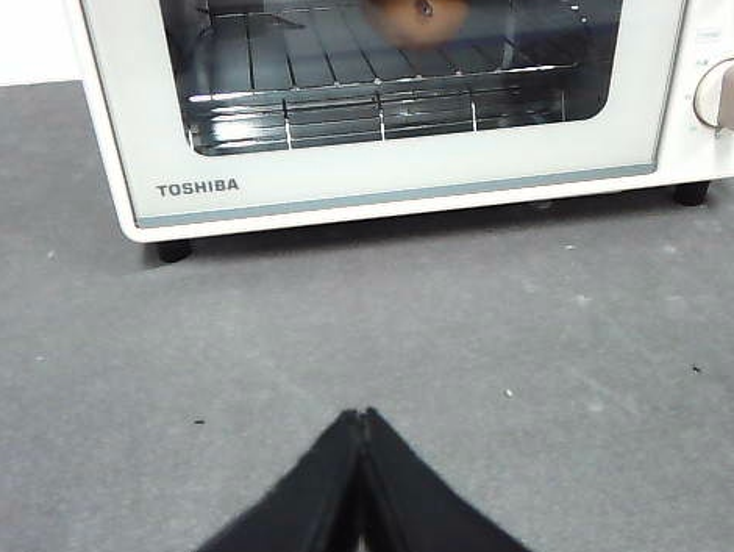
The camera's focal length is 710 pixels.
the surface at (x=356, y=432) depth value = 4.6 inches
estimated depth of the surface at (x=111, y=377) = 12.7 inches
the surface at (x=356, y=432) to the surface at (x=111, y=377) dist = 9.3 inches
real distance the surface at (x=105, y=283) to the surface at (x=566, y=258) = 10.0 inches
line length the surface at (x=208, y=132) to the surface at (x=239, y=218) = 1.9 inches
